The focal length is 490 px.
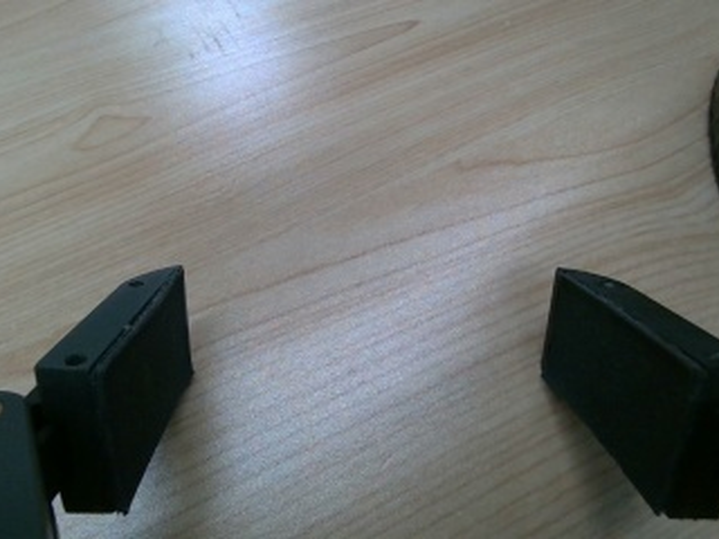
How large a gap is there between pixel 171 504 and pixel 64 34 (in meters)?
0.148

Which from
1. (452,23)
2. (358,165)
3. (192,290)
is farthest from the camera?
(452,23)

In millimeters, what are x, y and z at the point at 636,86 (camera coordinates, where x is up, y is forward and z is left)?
(55, 151, -82)

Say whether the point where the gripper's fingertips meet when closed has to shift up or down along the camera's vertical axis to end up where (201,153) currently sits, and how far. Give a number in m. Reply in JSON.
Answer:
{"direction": "up", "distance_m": 0.039}

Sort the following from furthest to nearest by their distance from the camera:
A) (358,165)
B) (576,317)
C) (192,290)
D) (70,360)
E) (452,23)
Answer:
(452,23) > (358,165) > (192,290) > (576,317) > (70,360)

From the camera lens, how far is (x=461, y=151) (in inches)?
5.29

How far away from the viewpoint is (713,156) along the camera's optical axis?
13.8 centimetres

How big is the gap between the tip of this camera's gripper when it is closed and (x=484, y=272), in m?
0.029

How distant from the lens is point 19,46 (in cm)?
14.6

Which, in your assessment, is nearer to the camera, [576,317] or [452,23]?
[576,317]

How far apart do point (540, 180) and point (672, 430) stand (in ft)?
0.258

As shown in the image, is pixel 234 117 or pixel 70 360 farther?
pixel 234 117

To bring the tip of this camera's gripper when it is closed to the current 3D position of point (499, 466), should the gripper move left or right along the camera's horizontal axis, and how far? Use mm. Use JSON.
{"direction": "right", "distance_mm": 26}

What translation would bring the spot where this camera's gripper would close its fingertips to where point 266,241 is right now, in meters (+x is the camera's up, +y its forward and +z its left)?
(0.014, 0.003, 0.024)

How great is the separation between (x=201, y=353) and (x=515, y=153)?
96mm

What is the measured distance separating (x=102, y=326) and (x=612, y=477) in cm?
9.5

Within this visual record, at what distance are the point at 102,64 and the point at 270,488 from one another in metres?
0.133

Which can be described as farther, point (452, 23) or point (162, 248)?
point (452, 23)

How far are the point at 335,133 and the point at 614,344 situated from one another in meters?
0.089

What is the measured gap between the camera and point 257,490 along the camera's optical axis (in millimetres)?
90

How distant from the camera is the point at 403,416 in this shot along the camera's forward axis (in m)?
0.099

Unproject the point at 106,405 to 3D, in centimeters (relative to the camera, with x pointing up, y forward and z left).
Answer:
(-1.7, 6.0, 3.2)

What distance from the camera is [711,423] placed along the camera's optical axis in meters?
0.064

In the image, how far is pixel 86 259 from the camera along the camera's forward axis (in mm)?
111

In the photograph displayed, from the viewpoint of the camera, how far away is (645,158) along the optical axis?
0.449 ft

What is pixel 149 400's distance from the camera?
0.237ft

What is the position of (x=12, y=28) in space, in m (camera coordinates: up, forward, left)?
(0.079, 0.150, 0.114)
